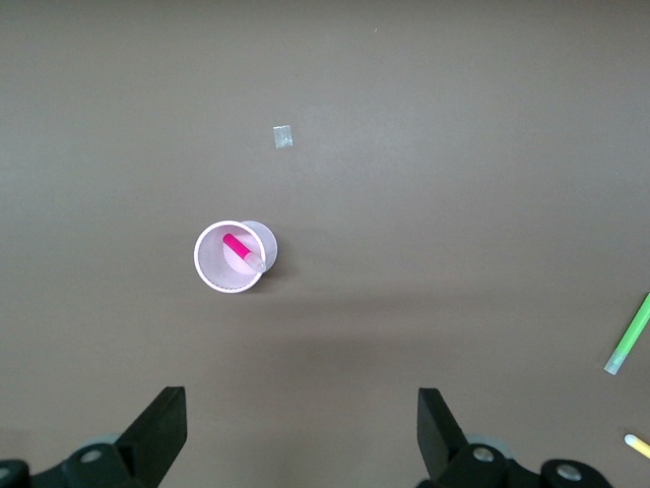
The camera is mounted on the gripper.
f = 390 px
1. How much distance separates the camera from the pink marker at (240, 248)? I need it in meters.
Approximately 0.521 metres.
2. Distance of pixel (341, 18) from the lens? I need it in meters.
That's 0.539 metres.
3. Pixel (294, 277) closer than 1 metre to the lens?
yep
4. Quick one: depth of pixel (120, 171)? I need it in meters.
0.581 metres or so.
5. How far does pixel (415, 408) sit from the pink marker at (240, 248)? I need it in meters.
Approximately 0.354 metres.
6. Tell me the distance between pixel (294, 277) and pixel (268, 146). I need it in meters.
0.192 metres
